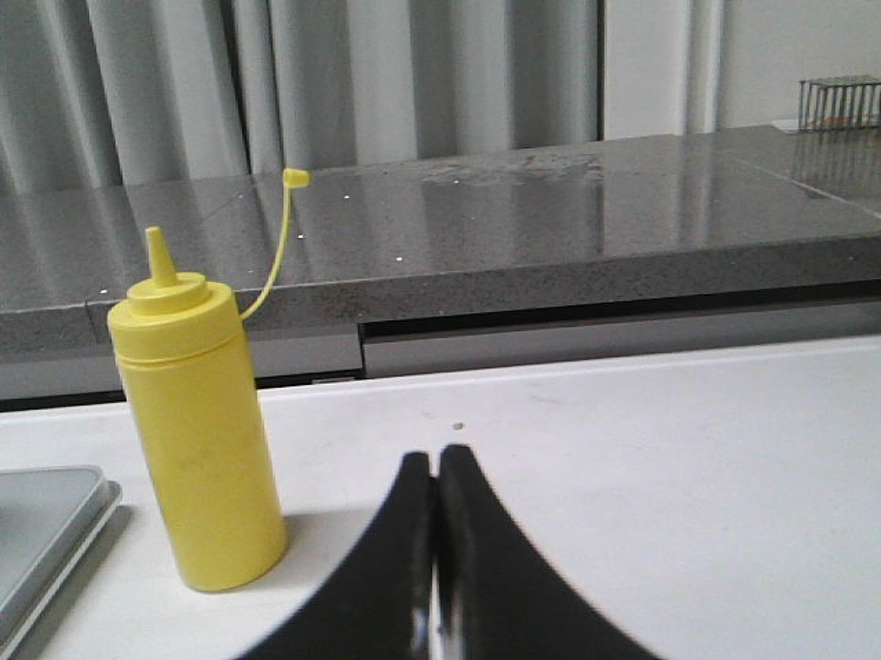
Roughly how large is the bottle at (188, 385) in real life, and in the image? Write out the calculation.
Actual size ~ 19.9 cm
Edges: (151, 227), (237, 585)
Size in pixels = sqrt((237 - 151)**2 + (585 - 227)**2) = 368 px
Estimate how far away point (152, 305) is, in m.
0.328
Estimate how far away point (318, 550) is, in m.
0.407
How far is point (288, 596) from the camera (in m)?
0.376
